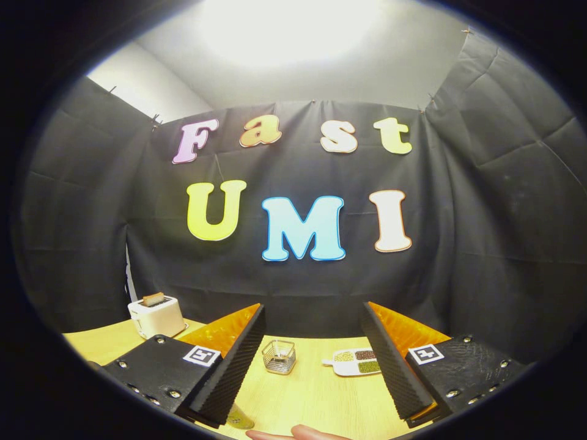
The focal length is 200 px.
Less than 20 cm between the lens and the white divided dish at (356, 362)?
No
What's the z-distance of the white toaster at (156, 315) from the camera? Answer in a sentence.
The estimated depth of the white toaster at (156, 315) from the camera is 48.6 cm.
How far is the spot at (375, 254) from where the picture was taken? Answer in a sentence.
In this image, the depth of the spot at (375, 254) is roughly 73.7 cm.
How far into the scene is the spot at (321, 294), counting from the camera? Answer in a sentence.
The estimated depth of the spot at (321, 294) from the camera is 73.7 cm.
